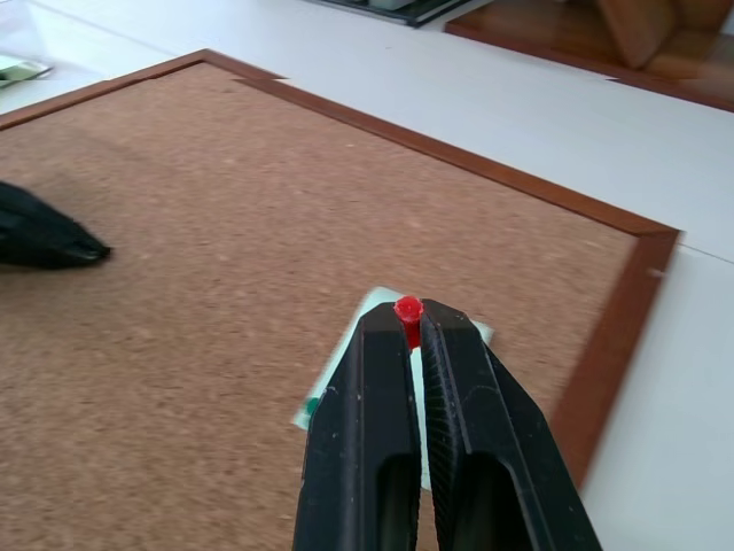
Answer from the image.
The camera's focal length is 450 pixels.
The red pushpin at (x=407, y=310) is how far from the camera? 9.1 cm
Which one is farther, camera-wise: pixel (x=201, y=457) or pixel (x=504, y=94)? Pixel (x=504, y=94)
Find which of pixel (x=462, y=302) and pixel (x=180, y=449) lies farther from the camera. Pixel (x=462, y=302)
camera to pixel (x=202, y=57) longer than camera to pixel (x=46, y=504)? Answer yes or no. Yes
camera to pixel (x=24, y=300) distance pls 18.9 cm
